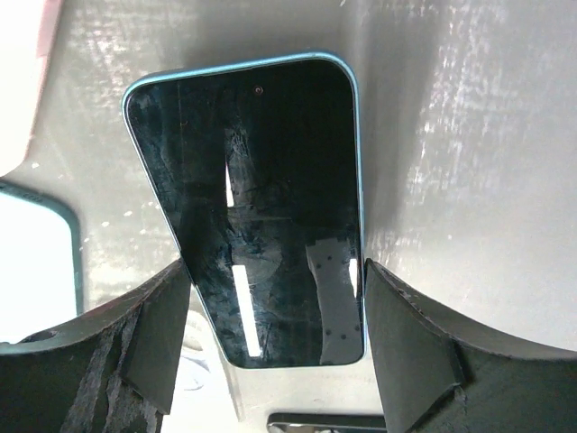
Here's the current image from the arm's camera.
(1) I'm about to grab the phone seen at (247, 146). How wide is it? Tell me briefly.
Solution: Around 6.9 centimetres, I'd say.
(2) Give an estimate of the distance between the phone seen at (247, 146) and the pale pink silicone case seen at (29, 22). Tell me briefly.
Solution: ~7.6 centimetres
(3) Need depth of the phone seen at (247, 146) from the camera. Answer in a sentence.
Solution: I'd estimate 11.0 centimetres.
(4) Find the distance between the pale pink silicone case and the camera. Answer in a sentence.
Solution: It's 10.7 centimetres away.
